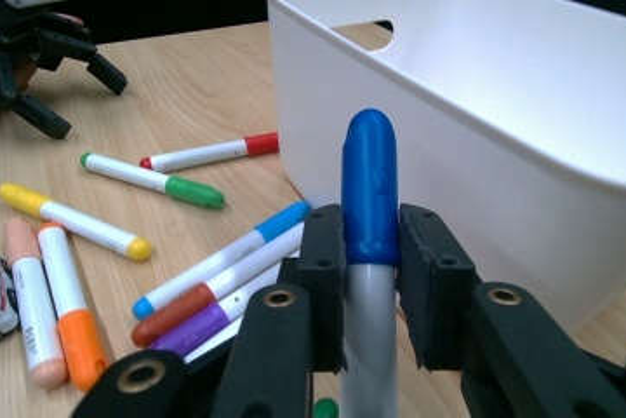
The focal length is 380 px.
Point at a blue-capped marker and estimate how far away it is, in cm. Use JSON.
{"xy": [294, 213], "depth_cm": 27.7}
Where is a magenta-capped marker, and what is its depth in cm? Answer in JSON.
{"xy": [209, 321], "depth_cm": 21.1}
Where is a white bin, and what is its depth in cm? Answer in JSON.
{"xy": [539, 94], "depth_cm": 28.3}
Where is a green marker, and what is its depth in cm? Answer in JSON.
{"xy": [186, 190], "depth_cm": 29.0}
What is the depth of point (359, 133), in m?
0.12
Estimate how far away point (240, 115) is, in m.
0.40
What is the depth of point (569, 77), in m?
0.26
